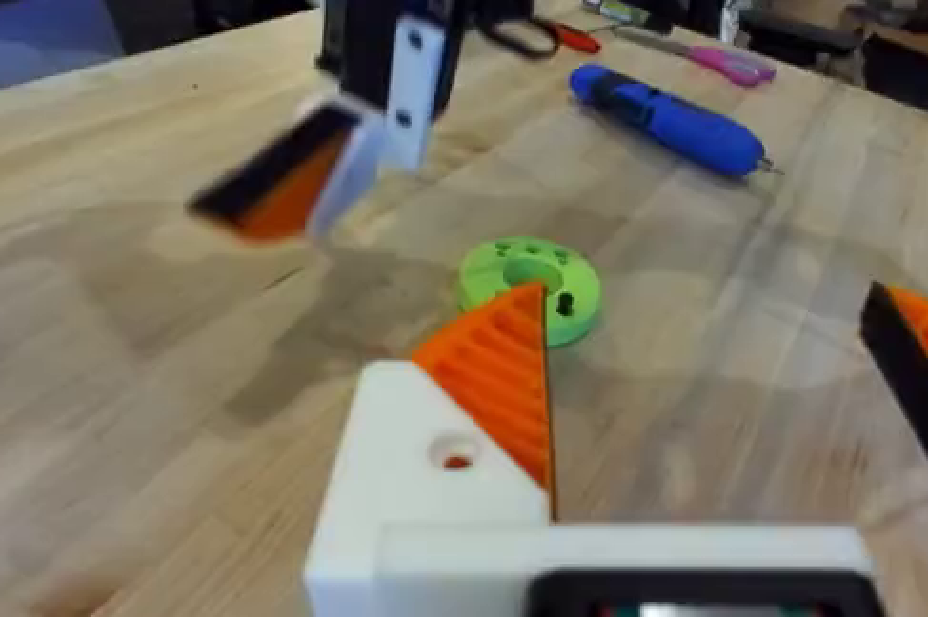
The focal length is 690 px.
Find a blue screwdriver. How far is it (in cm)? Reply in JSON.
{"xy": [707, 138], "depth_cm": 61.0}
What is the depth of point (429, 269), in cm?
44.9
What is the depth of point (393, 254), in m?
0.455
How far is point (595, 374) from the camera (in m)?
0.400
